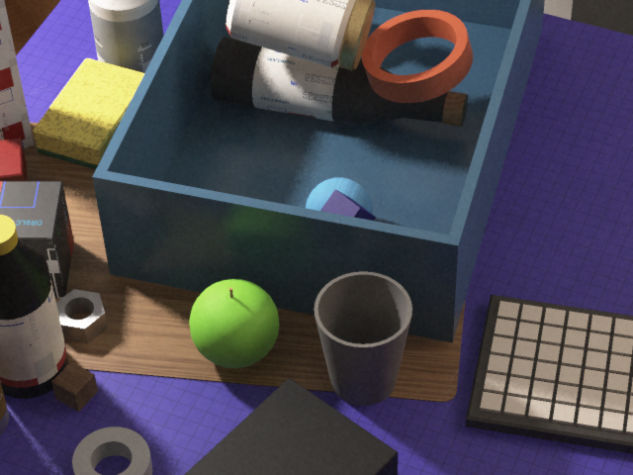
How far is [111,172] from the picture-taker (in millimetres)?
1362

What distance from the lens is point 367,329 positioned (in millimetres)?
1361

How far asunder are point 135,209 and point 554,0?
1601 mm

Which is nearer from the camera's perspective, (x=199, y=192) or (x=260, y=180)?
(x=199, y=192)

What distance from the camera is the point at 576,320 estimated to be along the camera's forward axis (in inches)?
54.41

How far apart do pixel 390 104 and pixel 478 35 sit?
0.167m

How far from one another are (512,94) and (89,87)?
15.33 inches

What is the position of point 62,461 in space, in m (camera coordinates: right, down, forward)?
(-0.198, 0.175, 1.322)

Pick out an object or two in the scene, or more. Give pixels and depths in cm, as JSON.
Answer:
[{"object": "nut", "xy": [84, 326], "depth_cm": 138.5}]

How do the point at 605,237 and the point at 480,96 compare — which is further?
the point at 480,96

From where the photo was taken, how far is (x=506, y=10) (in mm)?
1627

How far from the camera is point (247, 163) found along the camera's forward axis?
1.529 m

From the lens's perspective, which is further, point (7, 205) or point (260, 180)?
point (260, 180)

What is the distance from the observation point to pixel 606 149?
153.5 cm

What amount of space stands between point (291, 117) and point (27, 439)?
41.1 centimetres

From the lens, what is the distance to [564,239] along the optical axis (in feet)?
4.802

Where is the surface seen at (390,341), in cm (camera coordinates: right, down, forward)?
(5.6, 7.9, 128.0)

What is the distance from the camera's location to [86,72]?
1.576 meters
